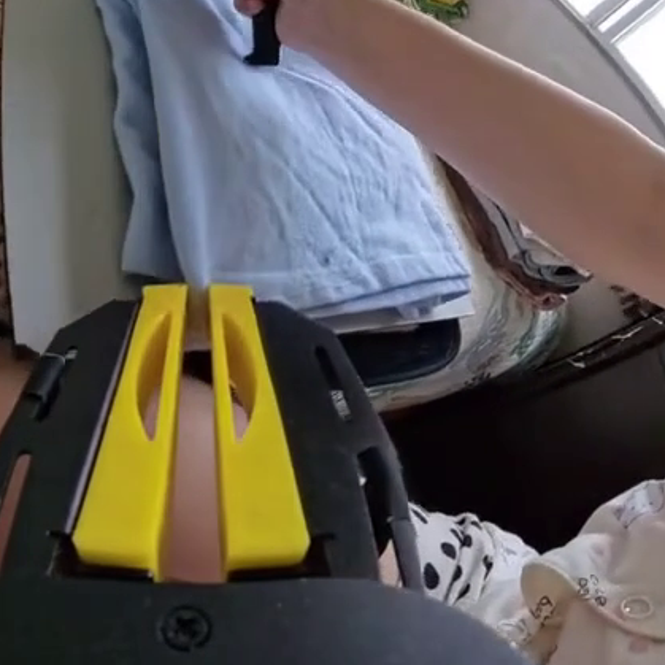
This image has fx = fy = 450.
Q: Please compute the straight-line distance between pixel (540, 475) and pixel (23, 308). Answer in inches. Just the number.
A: 51.0
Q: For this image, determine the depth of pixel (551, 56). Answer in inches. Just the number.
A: 70.2
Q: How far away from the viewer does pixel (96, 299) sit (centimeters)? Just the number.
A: 21.6
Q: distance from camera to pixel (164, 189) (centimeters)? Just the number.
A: 26.7
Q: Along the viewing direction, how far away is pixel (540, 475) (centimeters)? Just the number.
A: 117.2
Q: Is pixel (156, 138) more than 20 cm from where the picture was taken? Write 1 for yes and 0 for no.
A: 1
